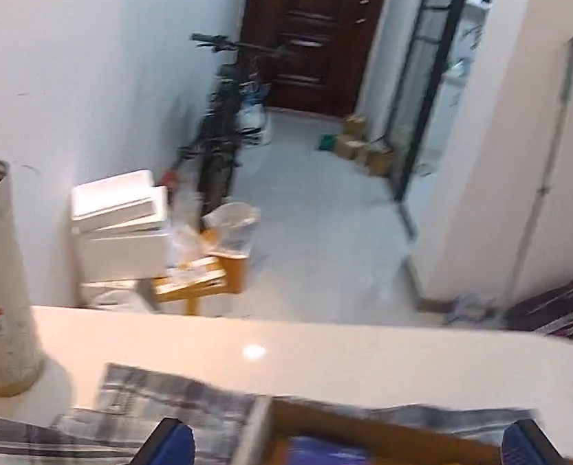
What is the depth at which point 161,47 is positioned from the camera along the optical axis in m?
1.76

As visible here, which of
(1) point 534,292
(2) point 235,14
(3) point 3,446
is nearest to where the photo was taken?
(3) point 3,446

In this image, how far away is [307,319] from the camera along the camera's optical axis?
151.9 cm

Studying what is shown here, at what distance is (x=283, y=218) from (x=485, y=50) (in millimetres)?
1267

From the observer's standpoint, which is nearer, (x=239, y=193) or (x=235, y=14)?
(x=239, y=193)

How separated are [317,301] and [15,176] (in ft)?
3.81

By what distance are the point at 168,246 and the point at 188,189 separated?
81.4cm

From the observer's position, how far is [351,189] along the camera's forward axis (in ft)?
8.46

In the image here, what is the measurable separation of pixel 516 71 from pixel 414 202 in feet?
4.61

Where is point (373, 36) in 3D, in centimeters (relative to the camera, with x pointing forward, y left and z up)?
(352.5, -71.6, 182.0)

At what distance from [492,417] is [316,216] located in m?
1.92

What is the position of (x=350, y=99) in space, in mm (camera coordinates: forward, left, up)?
(3818, -562, 1261)

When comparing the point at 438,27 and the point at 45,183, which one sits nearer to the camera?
the point at 45,183

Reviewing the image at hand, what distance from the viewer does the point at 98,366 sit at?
31.1cm

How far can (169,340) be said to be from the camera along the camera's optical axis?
13.64 inches

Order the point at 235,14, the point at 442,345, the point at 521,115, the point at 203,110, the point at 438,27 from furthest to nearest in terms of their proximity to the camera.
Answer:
the point at 235,14, the point at 203,110, the point at 438,27, the point at 521,115, the point at 442,345

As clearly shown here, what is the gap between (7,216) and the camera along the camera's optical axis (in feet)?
0.76

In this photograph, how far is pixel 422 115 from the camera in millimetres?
2274

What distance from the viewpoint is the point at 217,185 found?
171.0 cm

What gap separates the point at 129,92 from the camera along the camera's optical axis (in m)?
1.53

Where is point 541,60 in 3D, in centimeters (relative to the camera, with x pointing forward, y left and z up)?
(108.7, -76.8, 58.7)

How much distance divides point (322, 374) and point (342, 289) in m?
1.39

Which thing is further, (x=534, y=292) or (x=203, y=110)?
(x=203, y=110)
